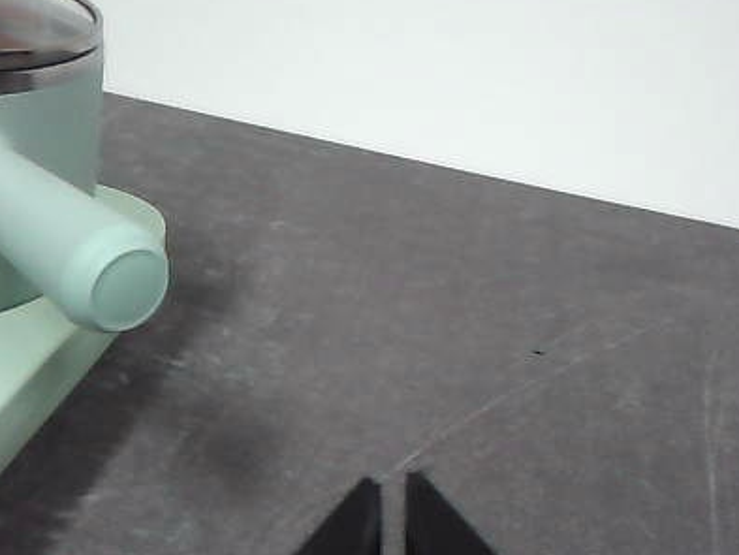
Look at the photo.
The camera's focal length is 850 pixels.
How far back from point (27, 253) is point (251, 540) along the optical axis? (Unit: inches)

2.6

Point (49, 540) is less than 7 inches from camera, true? Yes or no?

no

distance from camera to point (188, 106)? (Unit: inches)

29.3

Depth-wise, which is further back, point (350, 192) or point (437, 277)?

point (350, 192)

